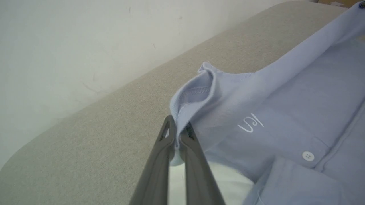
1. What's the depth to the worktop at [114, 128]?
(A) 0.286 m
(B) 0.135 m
A
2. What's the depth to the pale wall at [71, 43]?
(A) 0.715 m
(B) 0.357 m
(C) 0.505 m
B
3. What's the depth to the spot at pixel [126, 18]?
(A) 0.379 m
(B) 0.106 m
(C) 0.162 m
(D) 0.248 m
A
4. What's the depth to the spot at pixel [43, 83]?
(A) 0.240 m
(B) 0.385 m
B
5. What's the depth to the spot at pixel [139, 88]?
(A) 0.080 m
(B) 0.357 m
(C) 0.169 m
B
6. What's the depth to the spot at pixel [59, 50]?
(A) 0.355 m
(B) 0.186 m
A
